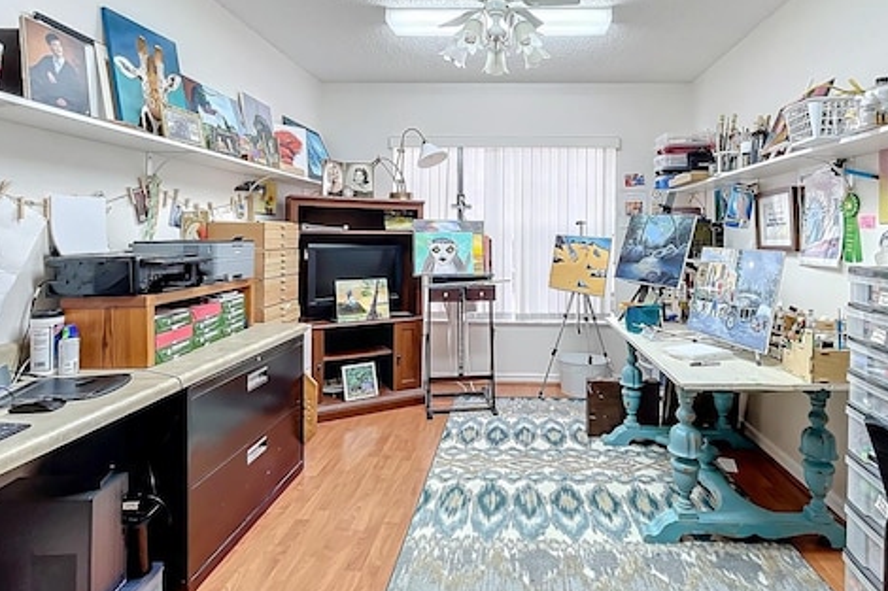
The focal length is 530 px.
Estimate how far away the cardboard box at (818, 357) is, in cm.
216.8
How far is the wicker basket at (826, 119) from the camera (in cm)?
217.0
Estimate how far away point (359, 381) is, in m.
4.020
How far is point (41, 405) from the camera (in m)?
1.570
